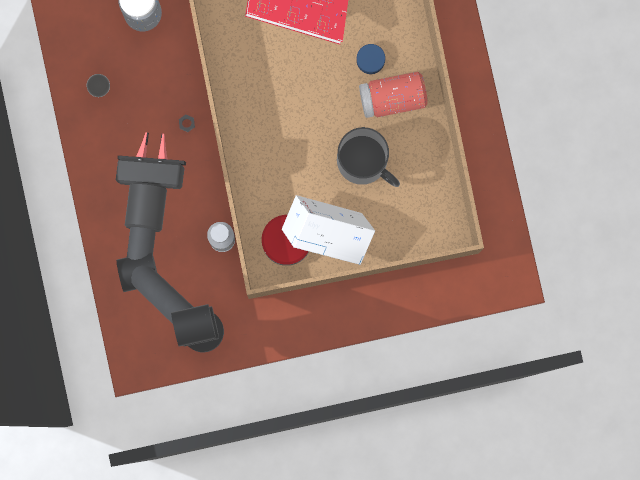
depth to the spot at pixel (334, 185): 4.02 m
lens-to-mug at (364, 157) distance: 4.02 m
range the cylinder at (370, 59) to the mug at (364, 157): 0.17 m
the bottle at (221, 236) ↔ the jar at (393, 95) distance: 0.38 m
